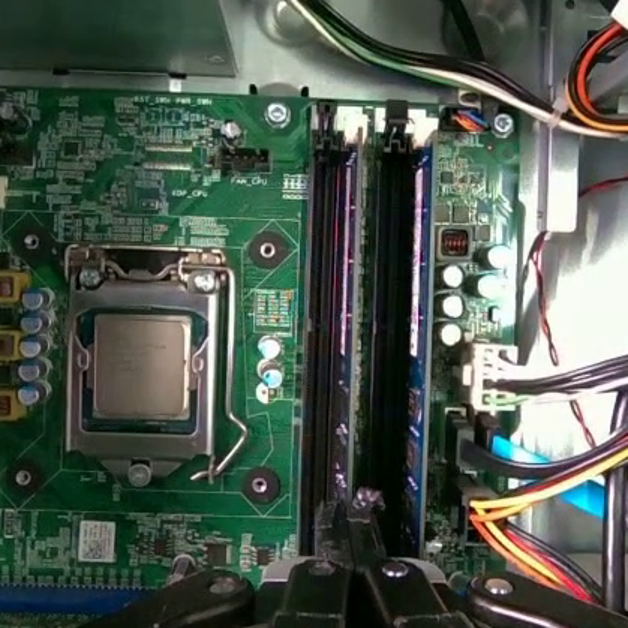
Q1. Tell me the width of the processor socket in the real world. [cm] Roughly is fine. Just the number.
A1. 3

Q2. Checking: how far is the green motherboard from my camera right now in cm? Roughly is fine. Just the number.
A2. 19

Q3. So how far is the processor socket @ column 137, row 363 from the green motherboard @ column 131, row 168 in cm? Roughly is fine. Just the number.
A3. 6

